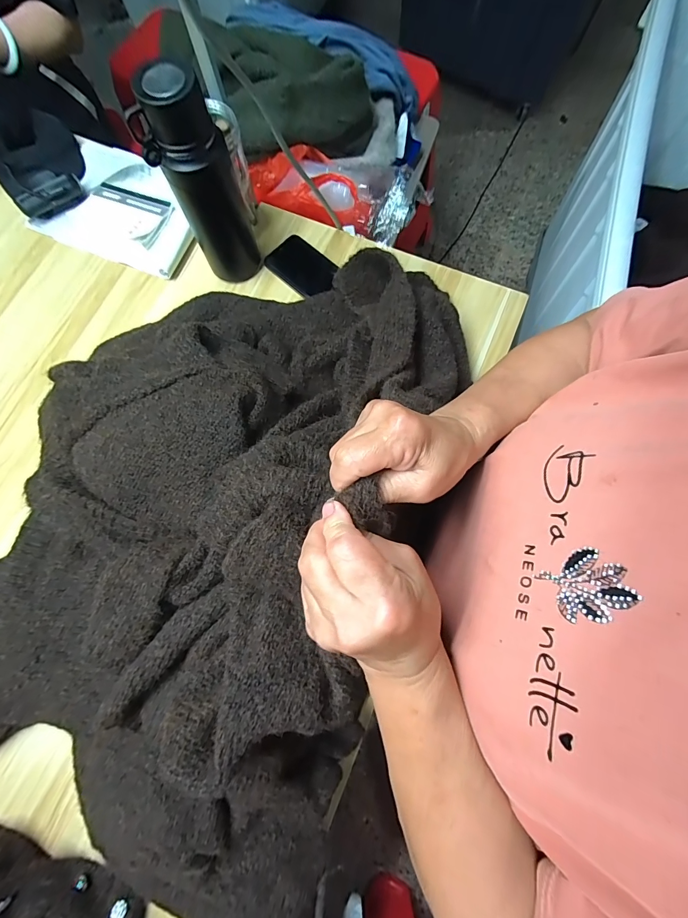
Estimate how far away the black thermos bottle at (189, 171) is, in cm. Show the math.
Endpoints: (145, 64), (245, 281)
Physical size: about 31.9 cm
Size in pixels = sqrt((245 - 145)^2 + (281 - 64)^2) = 239 px
Focal length: about 360 px
Distance from the camera = focal length * physical size / size in pixels = 360 * 31.9 / 239 = 48.1 cm
